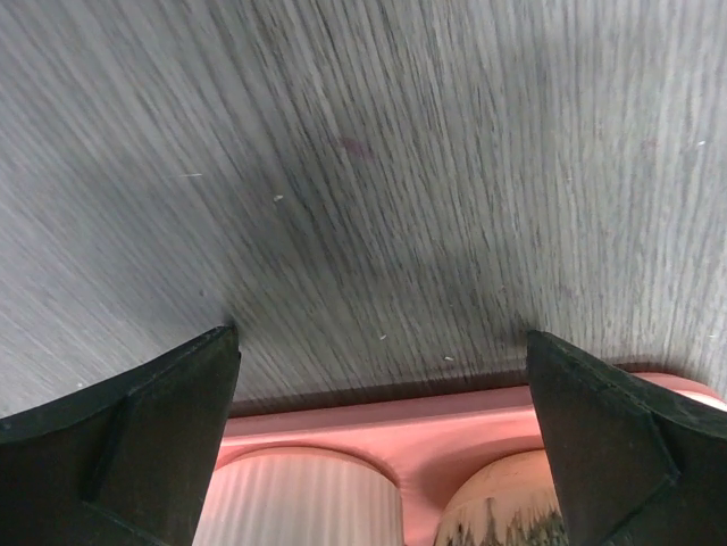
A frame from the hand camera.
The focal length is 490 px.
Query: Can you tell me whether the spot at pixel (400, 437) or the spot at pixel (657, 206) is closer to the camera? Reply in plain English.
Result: The spot at pixel (657, 206) is nearer.
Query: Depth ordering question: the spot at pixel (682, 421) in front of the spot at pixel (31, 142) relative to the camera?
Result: yes
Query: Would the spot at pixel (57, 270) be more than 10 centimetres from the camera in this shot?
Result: yes
